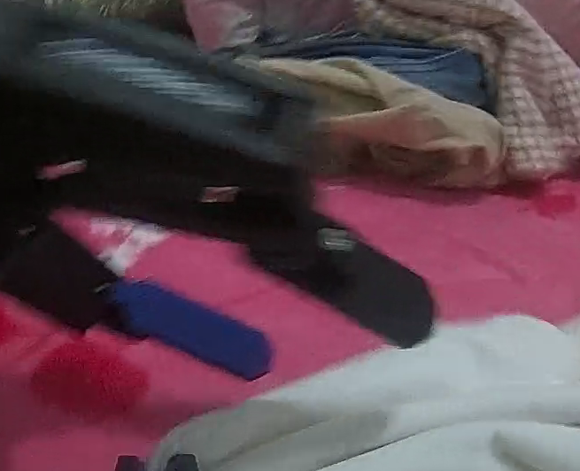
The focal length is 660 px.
### the depth at the spot at (445,107)?
About 48.3 cm.

### Find the depth of the spot at (181,74).
About 11.3 cm.

### Depth to the spot at (514,260), please.
About 41.6 cm.

